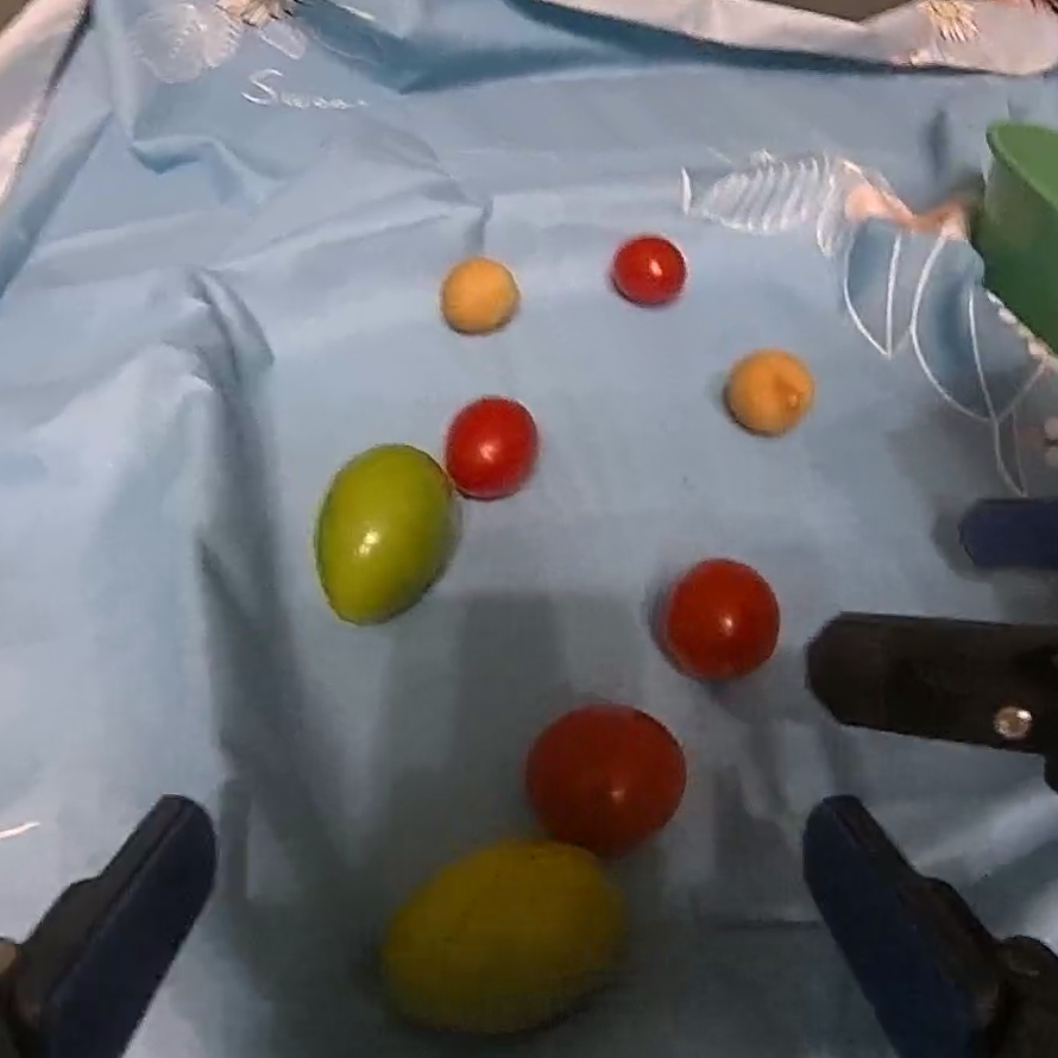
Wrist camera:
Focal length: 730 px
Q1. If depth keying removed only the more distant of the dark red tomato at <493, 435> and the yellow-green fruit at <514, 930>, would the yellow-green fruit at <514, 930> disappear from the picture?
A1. No

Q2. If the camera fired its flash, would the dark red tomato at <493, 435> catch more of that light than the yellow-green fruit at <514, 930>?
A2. No

